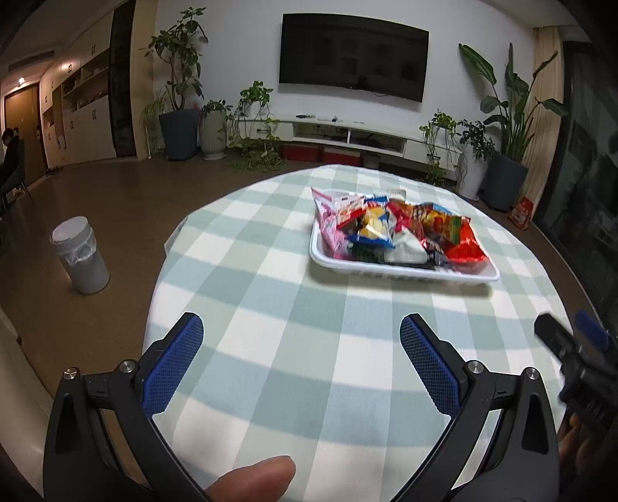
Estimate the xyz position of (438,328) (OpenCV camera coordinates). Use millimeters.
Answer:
(167, 98, 244)

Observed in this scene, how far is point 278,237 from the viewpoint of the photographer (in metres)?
0.38

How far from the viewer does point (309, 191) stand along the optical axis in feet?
1.70

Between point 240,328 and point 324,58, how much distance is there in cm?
247.6

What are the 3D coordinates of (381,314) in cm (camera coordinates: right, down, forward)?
(9.5, 7.9, 26.3)

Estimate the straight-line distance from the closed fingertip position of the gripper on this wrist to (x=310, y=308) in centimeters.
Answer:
14.3

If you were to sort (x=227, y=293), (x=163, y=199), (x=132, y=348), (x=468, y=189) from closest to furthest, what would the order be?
(x=227, y=293) < (x=132, y=348) < (x=163, y=199) < (x=468, y=189)

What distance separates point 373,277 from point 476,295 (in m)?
0.17

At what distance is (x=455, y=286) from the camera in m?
0.30

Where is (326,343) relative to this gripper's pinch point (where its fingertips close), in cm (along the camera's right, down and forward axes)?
(2.6, 6.4, 10.0)

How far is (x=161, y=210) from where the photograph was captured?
4.951 feet

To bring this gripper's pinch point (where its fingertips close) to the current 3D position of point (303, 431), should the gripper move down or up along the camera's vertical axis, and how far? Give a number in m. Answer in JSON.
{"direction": "down", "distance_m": 0.119}

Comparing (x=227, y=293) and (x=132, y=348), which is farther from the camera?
(x=132, y=348)

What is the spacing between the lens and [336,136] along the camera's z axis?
2246 millimetres

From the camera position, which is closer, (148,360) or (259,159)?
(148,360)

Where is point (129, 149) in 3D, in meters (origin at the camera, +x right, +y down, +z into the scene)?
(-2.224, -1.276, 2.301)

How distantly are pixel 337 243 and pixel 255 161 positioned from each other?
213.4 cm

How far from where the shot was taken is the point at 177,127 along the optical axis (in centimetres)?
210.5

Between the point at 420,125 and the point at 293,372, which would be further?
the point at 420,125

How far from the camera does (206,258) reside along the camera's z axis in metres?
0.32

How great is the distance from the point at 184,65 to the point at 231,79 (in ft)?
2.13

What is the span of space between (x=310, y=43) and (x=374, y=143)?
4.060 feet

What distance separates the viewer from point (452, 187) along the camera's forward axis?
6.704ft

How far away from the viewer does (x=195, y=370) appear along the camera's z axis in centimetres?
19.2

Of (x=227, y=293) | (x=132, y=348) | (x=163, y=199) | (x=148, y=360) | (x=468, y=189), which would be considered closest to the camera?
(x=148, y=360)

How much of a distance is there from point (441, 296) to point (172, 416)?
1.144 ft

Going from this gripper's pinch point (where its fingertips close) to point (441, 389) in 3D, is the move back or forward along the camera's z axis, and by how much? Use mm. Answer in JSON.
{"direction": "back", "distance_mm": 65}
